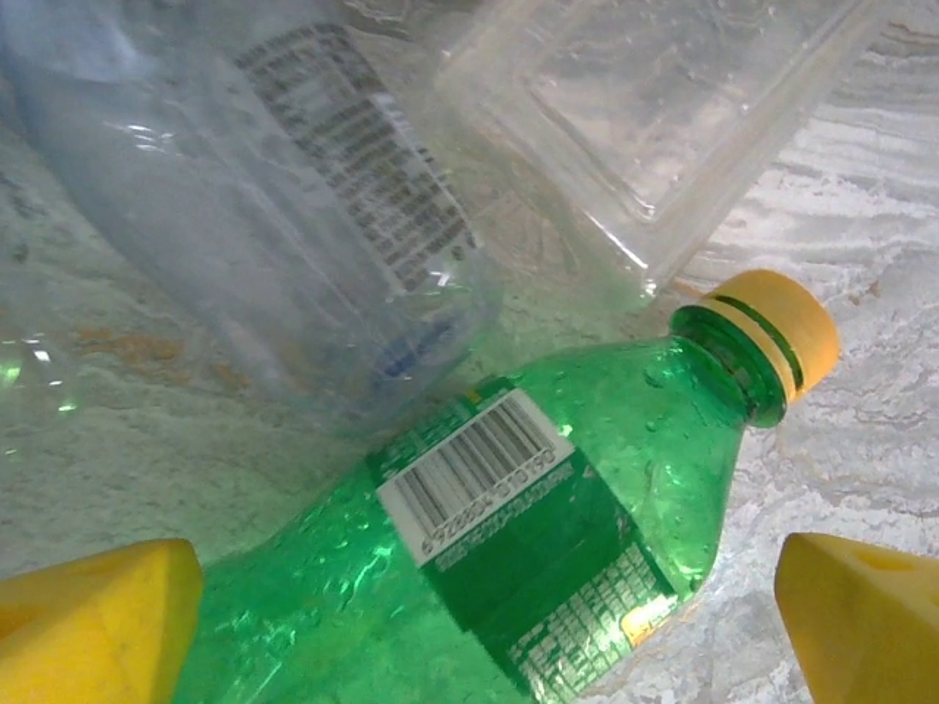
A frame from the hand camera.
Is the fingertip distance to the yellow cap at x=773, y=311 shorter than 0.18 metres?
Yes
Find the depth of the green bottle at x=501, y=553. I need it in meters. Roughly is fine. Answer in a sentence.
Looking through the camera, the green bottle is about 0.10 metres away.
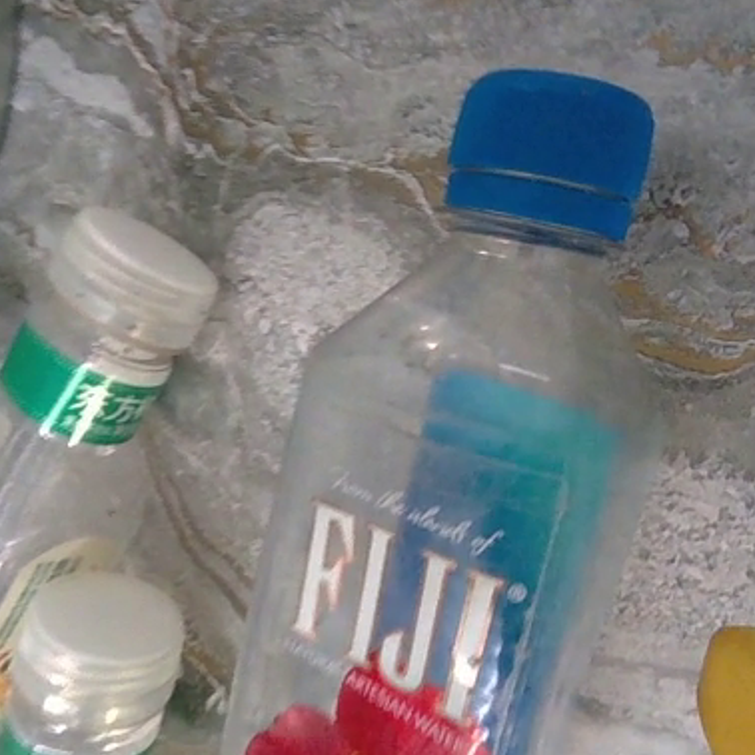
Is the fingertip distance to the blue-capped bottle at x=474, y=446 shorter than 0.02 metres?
No
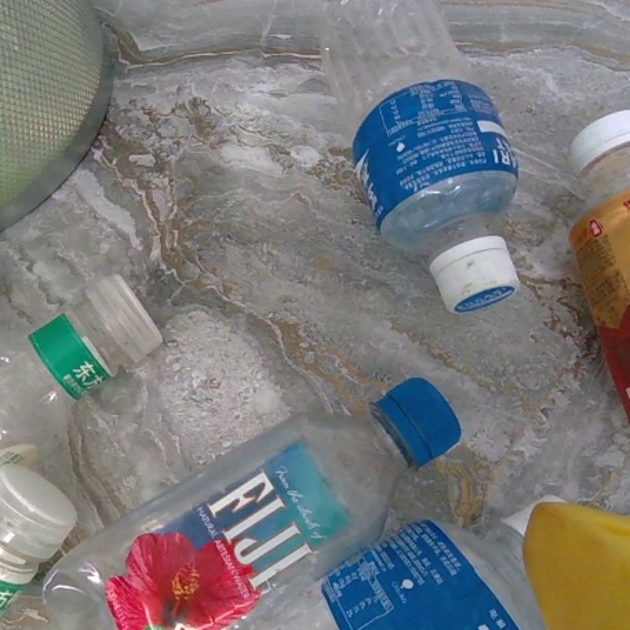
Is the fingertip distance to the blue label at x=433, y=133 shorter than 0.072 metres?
No
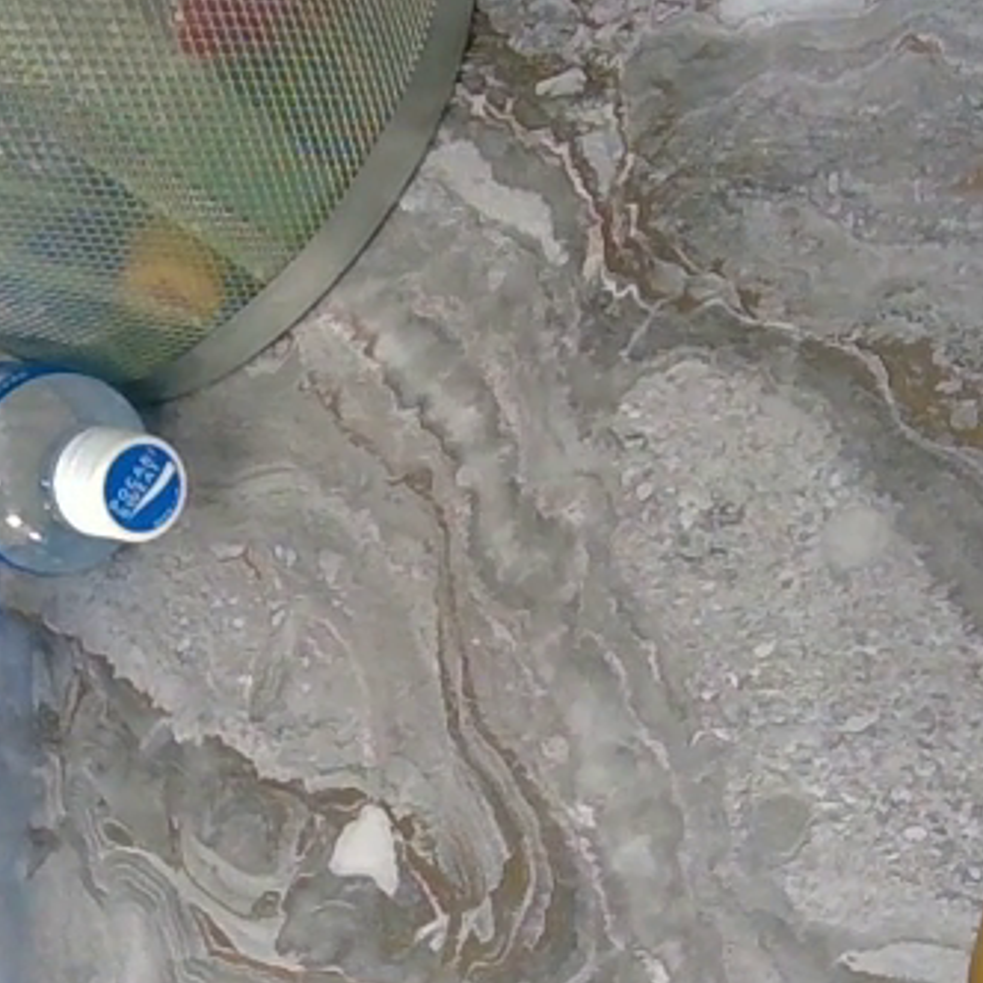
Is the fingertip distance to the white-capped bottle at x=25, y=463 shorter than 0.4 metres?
Yes
